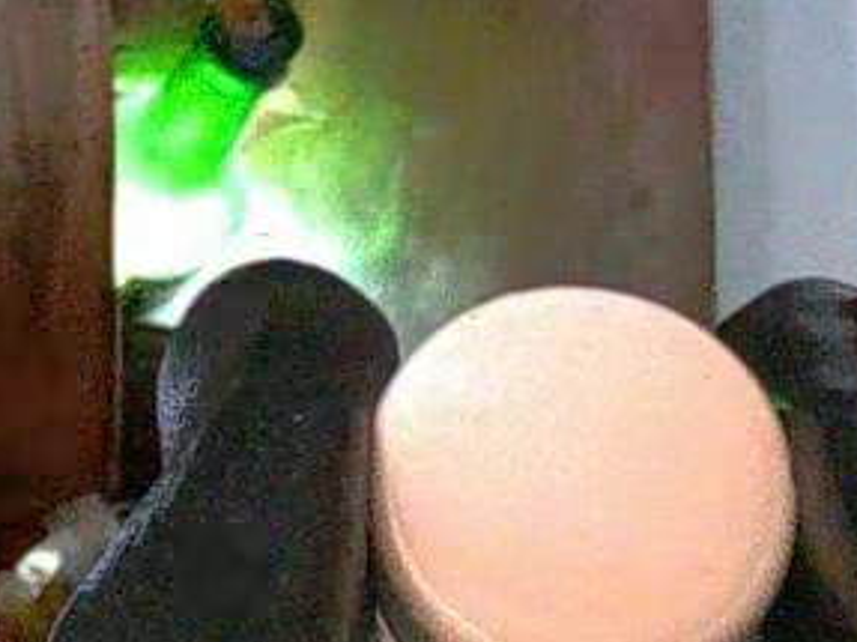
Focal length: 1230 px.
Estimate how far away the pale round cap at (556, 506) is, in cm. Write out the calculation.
Physical size: about 2.6 cm
Edge pixels: (377, 506), (792, 506)
Apparent size = 792 - 377 = 415 px
Distance from the camera = focal length * physical size / apparent size = 1230 * 2.6 / 415 = 7.7 cm
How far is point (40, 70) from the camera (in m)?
0.348
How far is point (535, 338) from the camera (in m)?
0.083
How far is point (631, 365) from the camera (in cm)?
8.1
